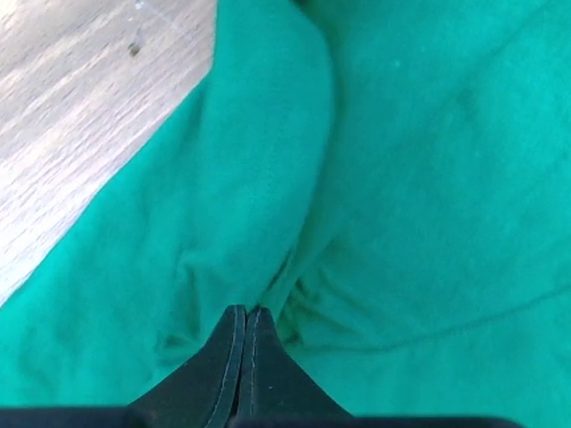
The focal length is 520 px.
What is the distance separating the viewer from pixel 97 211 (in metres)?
0.185

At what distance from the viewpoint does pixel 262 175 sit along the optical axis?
0.619 feet

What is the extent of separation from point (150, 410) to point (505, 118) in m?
0.174

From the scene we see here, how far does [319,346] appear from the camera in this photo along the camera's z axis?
0.198 meters

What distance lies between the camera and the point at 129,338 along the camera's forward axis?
18.9 centimetres

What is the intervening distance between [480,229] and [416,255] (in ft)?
0.086

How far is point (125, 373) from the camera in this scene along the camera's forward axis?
0.189 m

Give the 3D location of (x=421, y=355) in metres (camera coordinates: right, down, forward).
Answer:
(0.053, 0.055, 0.200)

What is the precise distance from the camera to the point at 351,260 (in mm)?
198

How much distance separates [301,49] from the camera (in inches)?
7.50

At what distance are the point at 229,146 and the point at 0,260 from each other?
9.6 cm

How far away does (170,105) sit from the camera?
19.5cm

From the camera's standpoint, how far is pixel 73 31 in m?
0.193

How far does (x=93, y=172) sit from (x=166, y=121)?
0.111ft

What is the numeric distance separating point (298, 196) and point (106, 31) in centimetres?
9.3

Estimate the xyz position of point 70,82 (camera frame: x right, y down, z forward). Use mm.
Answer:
(-79, -48, 193)

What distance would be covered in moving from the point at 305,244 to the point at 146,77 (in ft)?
0.281

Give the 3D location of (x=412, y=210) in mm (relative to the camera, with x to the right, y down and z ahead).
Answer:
(48, -1, 199)
